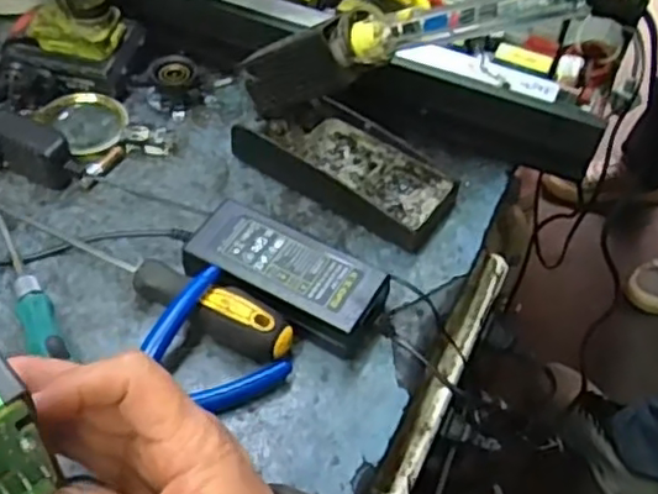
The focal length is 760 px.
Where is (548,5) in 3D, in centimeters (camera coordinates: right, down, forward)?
(11.6, -12.8, 40.9)

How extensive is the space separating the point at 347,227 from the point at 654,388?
44.66 inches

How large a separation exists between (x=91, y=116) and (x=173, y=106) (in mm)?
65

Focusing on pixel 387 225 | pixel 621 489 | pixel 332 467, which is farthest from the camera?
pixel 621 489

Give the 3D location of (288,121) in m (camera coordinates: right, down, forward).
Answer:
(-0.031, -0.095, 0.581)

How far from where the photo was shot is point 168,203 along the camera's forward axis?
0.559 meters

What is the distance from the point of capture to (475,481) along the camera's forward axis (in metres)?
1.319

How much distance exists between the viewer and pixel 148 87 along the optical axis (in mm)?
628

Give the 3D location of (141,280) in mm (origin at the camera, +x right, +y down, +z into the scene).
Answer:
(-121, 22, 487)

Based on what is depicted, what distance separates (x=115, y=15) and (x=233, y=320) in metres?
0.292

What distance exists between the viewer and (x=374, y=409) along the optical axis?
0.466 meters

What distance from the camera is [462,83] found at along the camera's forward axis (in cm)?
57.6

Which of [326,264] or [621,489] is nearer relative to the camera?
[326,264]

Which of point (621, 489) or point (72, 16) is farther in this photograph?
point (621, 489)

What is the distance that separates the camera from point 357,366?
19.01 inches

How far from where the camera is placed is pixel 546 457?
1.313 meters

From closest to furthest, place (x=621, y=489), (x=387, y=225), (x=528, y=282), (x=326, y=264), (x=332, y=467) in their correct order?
(x=332, y=467) < (x=326, y=264) < (x=387, y=225) < (x=621, y=489) < (x=528, y=282)

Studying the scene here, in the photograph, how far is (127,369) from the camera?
0.301m

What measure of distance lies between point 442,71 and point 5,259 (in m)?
0.343

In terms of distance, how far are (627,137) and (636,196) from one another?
0.429ft

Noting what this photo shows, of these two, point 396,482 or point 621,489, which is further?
point 621,489

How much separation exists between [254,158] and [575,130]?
0.779 feet

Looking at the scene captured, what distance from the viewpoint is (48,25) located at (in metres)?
0.597
